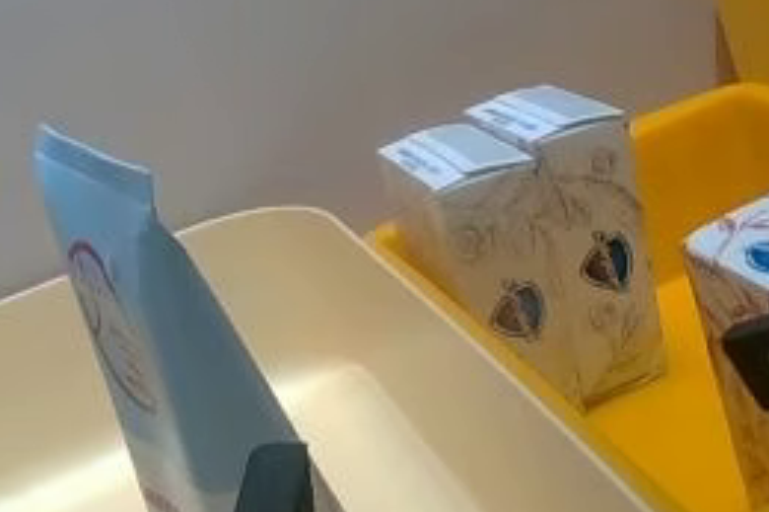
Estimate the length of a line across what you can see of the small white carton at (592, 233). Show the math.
Physical size: about 11.0 cm
Endpoints: (535, 87), (649, 377)
Size in pixels = sqrt((649 - 535)^2 + (377 - 87)^2) = 312 px
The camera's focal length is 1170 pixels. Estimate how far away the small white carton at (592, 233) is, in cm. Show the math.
Distance from the camera = focal length * physical size / size in pixels = 1170 * 11.0 / 312 = 41.2 cm
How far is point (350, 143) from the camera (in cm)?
48.9
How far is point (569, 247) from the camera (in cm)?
39.0
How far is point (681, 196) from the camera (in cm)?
47.7
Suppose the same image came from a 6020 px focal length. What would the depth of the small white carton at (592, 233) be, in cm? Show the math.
Distance from the camera = focal length * physical size / size in pixels = 6020 * 11.0 / 312 = 212.2 cm
